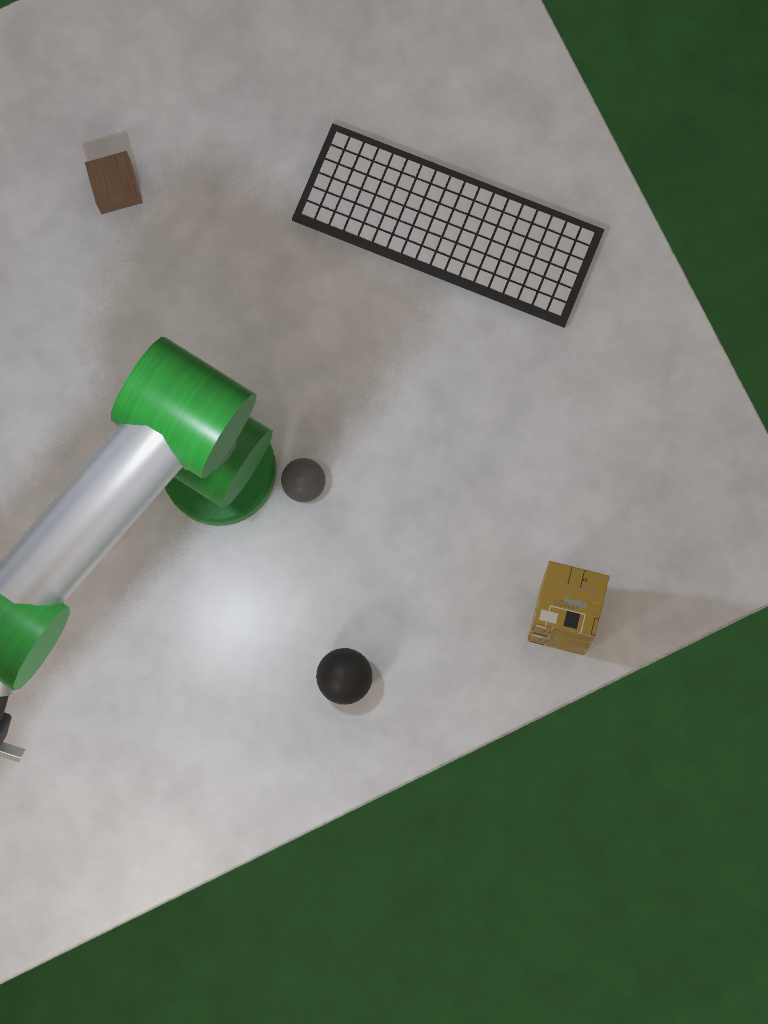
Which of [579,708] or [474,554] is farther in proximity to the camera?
[579,708]

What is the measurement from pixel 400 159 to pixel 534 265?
0.210 meters

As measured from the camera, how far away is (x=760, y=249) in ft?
13.101

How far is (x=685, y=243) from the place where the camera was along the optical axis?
13.114 feet

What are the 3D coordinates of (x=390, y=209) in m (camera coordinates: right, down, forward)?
(0.008, -0.368, 3.104)

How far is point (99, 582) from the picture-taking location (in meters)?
3.061

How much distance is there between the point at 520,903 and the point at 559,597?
113.5 cm

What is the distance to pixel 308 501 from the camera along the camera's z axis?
304.3cm

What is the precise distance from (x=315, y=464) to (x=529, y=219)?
1.313 feet

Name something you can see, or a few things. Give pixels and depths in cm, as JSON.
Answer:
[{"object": "keyboard", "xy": [448, 225], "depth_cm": 309.9}]

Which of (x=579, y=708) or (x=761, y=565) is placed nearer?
(x=761, y=565)

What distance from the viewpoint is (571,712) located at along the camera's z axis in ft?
12.773

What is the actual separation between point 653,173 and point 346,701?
4.456 feet

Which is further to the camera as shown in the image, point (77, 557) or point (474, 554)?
point (474, 554)

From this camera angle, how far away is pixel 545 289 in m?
3.085

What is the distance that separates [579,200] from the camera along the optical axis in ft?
10.229

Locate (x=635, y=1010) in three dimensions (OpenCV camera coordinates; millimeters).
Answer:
(377, 748, 3826)

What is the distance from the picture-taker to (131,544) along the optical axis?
3067 mm
